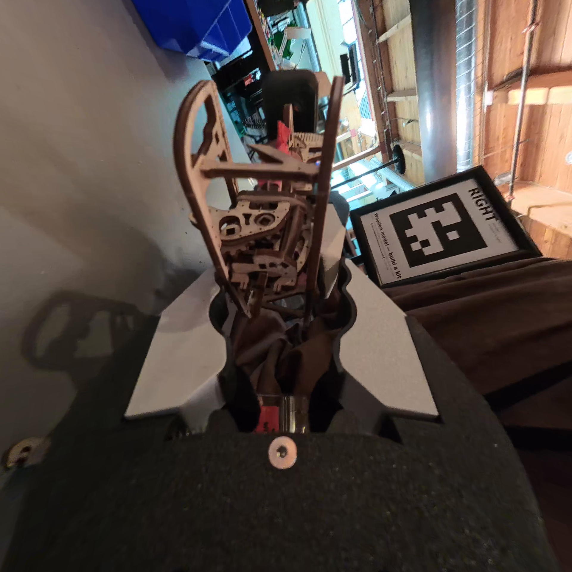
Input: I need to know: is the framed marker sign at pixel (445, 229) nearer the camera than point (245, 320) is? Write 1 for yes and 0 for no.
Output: 0
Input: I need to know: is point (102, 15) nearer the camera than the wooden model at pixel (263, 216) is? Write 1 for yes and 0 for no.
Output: 0
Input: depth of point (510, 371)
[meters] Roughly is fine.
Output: around 0.23 m
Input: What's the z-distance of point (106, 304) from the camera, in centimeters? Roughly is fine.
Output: around 13 cm
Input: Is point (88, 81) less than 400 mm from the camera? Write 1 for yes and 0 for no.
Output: 1
